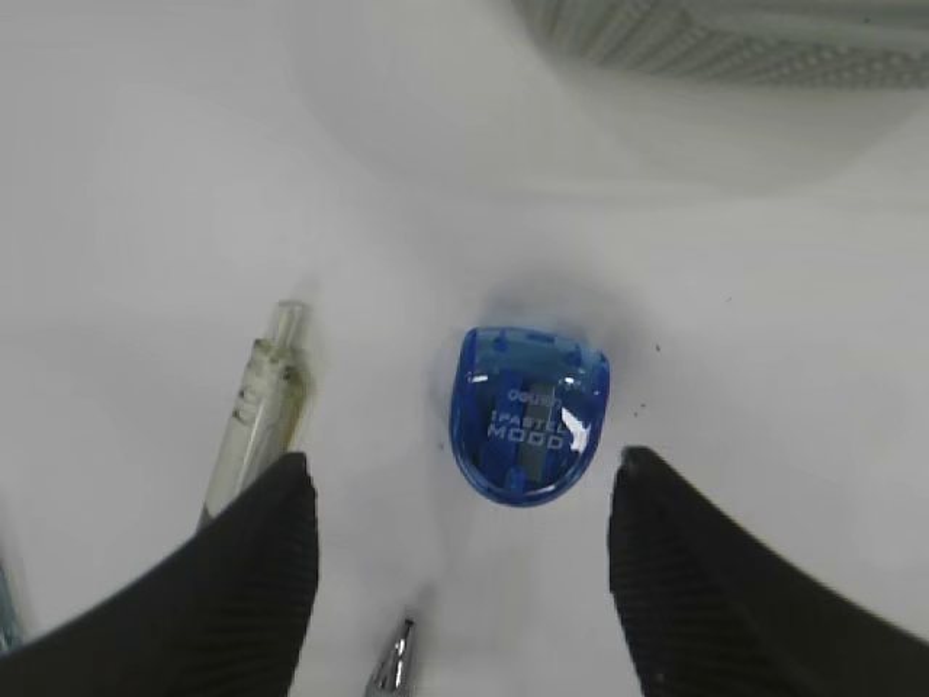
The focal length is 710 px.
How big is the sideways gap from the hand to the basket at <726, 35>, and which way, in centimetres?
4.0 cm to the right

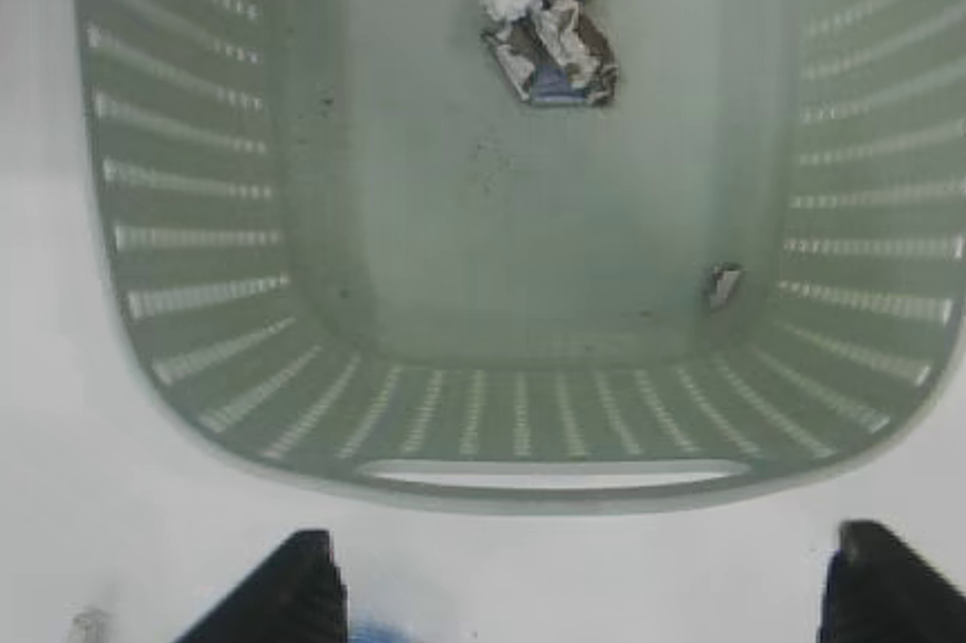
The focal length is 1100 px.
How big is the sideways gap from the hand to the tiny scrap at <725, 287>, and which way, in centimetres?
4.0 cm to the right

